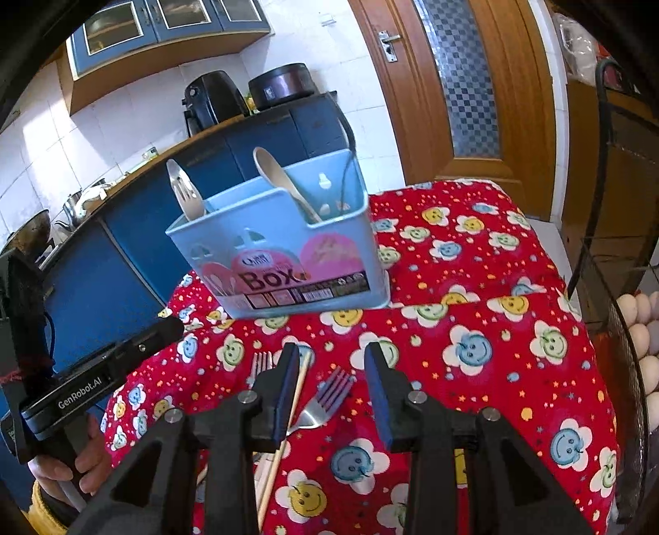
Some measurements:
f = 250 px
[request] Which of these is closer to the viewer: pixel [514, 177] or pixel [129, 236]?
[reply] Pixel [129, 236]
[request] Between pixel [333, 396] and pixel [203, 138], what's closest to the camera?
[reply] Pixel [333, 396]
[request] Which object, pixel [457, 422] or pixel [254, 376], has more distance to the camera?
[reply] Pixel [254, 376]
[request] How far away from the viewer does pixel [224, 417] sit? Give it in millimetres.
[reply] 66 millimetres
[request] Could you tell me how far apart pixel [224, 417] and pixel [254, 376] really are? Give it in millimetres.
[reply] 162 millimetres
